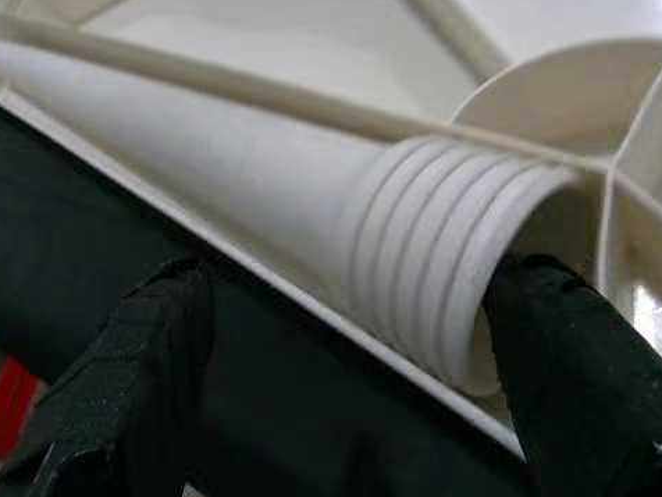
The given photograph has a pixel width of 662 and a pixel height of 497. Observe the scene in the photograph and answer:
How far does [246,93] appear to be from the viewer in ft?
0.557

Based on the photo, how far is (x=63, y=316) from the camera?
242 millimetres

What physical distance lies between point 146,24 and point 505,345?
0.809ft

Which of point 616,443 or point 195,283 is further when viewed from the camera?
point 195,283

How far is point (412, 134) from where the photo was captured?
12.9cm

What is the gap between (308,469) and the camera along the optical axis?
0.565 feet

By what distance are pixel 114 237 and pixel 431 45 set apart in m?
0.160

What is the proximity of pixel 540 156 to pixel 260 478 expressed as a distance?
13.2cm

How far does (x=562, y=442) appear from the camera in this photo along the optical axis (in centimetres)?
7.4

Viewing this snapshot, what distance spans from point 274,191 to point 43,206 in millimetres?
196

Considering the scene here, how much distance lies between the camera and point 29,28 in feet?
0.997

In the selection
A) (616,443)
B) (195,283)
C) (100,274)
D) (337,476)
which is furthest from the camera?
(100,274)

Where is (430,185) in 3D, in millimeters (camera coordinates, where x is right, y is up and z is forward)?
(18, 12, 105)

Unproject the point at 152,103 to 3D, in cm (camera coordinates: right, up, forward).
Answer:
(-6.5, 5.2, 19.4)

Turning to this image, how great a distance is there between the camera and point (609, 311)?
7.8 cm

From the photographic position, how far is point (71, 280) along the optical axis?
24.9cm

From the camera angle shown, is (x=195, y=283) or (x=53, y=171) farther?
(x=53, y=171)

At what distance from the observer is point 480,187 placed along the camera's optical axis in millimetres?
99

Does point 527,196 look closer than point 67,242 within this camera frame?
Yes

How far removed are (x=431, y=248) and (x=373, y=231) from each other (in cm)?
1.4

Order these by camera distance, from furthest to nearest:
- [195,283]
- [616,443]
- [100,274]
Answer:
[100,274] > [195,283] > [616,443]

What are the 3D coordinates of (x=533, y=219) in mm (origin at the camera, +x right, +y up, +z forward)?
(36, 5, 103)

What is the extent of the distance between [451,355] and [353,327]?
0.122 feet
